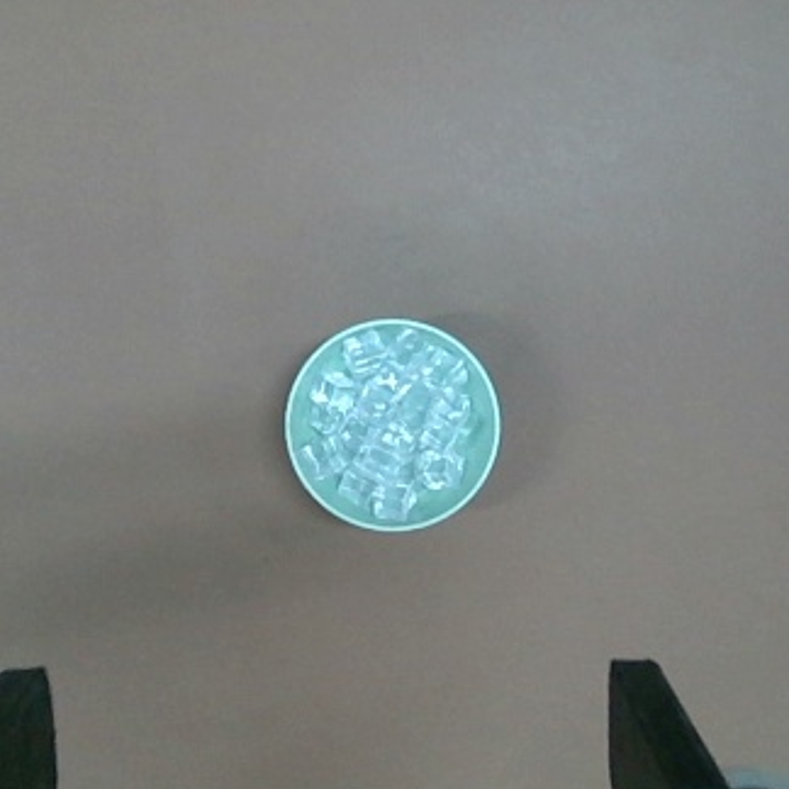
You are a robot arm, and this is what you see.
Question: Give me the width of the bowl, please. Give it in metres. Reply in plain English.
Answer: 0.134 metres

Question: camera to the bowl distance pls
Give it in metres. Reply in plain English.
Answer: Around 0.596 metres.

